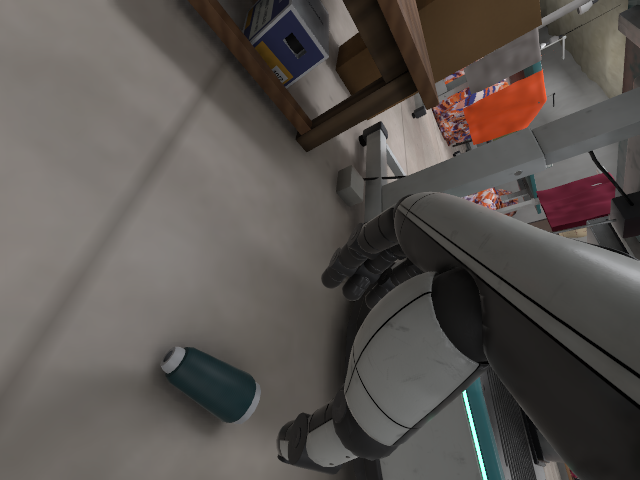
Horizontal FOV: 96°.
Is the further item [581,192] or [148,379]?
[581,192]

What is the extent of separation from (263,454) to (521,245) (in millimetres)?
447

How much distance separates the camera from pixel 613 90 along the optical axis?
6109mm

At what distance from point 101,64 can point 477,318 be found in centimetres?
48.6

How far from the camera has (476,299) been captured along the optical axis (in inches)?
3.55

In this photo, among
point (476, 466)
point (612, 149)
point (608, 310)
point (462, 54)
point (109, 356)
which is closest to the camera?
point (608, 310)

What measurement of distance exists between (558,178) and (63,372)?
7.967 metres

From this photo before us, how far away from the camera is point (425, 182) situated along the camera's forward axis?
741 mm

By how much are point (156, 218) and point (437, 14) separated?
102.1 centimetres

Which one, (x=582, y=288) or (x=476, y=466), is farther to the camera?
(x=476, y=466)

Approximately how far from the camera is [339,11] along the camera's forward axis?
4.316 feet

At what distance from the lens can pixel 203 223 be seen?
1.376ft

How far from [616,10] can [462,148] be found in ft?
10.614

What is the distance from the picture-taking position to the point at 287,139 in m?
0.665

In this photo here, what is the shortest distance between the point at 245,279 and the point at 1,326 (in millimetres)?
261

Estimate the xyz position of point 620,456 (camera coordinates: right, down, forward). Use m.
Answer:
(0.058, 0.042, 0.056)

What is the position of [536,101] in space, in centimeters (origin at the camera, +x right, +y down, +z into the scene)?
(139.2, -89.0, 186.4)

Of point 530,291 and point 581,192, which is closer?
point 530,291

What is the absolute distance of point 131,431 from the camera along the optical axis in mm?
286

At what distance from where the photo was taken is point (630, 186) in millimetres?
823

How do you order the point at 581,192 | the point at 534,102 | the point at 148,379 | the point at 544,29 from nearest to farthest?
the point at 148,379
the point at 581,192
the point at 534,102
the point at 544,29

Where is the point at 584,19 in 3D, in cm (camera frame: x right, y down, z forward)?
(578.8, -482.5, 634.4)

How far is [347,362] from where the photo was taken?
0.545 metres
